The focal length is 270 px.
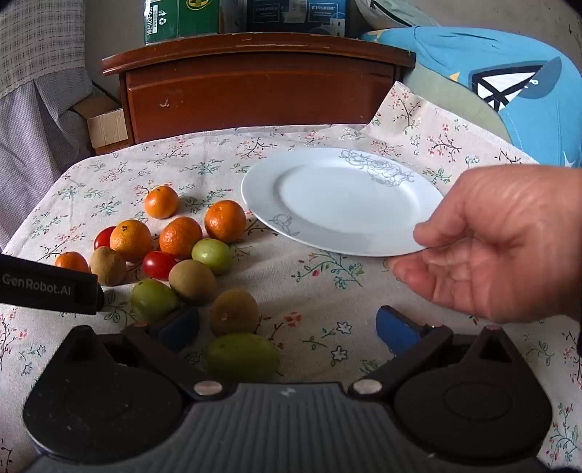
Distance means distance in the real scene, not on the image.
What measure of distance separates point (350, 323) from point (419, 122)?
34.5cm

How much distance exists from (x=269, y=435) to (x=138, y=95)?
1.449 feet

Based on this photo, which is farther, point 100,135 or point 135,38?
point 135,38

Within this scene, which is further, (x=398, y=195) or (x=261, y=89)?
(x=261, y=89)

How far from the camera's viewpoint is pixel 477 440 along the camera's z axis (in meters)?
0.032

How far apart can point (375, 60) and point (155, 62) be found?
33.7 cm

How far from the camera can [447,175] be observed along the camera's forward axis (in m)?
0.307

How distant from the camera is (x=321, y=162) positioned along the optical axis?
0.311m

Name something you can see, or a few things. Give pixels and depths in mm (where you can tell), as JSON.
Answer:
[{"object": "green fruit", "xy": [243, 357], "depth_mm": 112}, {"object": "white plate", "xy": [342, 200], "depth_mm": 251}, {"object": "blue cushion", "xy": [509, 84]}, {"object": "dark wooden cabinet", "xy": [255, 91], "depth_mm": 359}, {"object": "brown fruit", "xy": [234, 312], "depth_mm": 132}]

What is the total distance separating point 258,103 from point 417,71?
0.270 metres

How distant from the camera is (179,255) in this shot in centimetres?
18.0

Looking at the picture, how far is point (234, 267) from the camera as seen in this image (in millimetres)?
186

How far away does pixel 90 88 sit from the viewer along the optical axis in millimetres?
457

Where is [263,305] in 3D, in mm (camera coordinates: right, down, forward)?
(-14, 37, 162)

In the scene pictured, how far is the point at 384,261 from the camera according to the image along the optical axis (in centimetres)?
19.2

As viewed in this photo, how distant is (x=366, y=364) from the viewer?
130 mm

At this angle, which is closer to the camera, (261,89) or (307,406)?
(307,406)

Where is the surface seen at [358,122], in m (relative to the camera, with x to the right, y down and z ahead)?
(0.121, -0.208, 0.419)
